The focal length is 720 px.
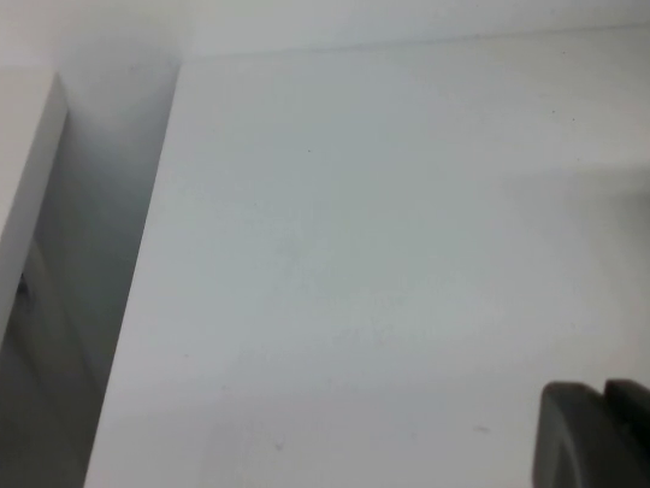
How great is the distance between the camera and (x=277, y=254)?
15.18 inches

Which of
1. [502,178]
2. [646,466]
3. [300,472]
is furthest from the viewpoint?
[502,178]

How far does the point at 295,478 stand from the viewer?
281 mm

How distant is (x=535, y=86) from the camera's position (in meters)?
0.51

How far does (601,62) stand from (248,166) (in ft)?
0.91

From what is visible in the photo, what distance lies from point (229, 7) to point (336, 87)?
0.11 meters

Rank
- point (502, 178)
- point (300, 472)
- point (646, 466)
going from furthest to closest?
point (502, 178) → point (300, 472) → point (646, 466)

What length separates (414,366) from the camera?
12.73 inches

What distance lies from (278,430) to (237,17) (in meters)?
0.36

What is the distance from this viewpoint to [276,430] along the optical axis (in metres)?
0.30

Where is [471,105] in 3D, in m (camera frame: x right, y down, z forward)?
(0.099, -0.094, 0.497)

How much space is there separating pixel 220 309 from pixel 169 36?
0.29 m

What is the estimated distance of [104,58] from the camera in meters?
0.57

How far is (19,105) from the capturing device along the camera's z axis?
1.729ft

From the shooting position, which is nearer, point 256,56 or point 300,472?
point 300,472

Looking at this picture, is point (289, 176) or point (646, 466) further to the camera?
point (289, 176)

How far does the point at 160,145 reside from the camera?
0.62 meters

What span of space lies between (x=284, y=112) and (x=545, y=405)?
411mm

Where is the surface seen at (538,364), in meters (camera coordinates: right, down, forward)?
(0.094, 0.053, 0.322)

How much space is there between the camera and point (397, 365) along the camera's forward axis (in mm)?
324

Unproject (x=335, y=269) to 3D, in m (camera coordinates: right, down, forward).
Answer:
(0.005, 0.013, 0.375)

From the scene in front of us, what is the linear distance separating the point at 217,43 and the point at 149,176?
143 mm
